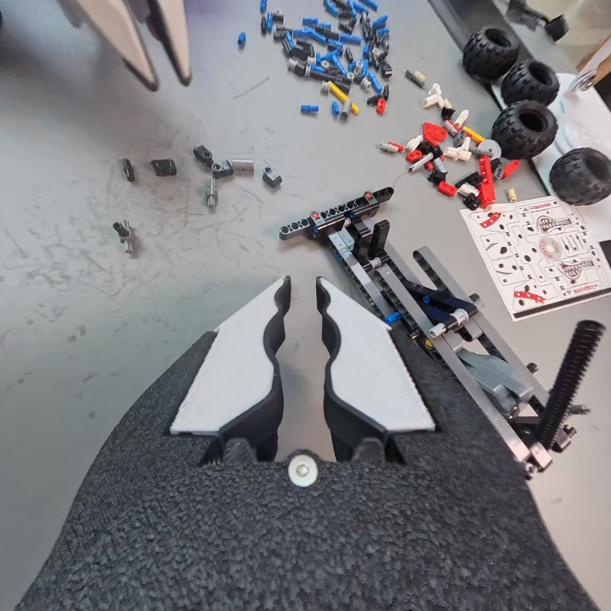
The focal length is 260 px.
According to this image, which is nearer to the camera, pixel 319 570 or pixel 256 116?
pixel 319 570

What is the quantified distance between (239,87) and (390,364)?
26.6cm

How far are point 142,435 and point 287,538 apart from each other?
0.04m

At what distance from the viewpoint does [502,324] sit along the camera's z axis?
0.21m

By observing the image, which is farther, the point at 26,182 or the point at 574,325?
the point at 574,325

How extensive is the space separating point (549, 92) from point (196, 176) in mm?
358

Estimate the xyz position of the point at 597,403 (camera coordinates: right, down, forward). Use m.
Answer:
(0.229, 0.076, 0.201)

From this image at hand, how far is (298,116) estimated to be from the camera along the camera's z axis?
0.23 m

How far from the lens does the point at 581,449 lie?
0.613 feet

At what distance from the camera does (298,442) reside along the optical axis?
6.05 inches

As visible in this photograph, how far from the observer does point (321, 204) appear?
20.6 centimetres

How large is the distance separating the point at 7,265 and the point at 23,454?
0.11m

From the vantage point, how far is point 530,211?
0.809 ft

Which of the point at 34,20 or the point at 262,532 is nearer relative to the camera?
the point at 262,532

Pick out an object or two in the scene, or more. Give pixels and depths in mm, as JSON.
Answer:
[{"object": "desk", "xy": [82, 297], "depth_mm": 154}]

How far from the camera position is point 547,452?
0.407ft

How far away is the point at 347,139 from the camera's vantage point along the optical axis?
9.08 inches

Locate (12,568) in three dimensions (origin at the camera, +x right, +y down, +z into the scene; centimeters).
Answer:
(-13.2, 11.9, 11.6)
